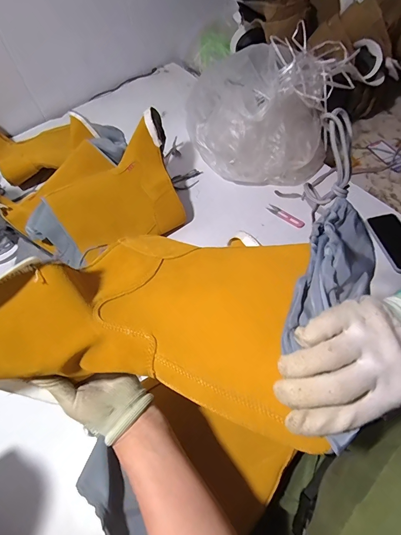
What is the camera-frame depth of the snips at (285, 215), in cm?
82.8
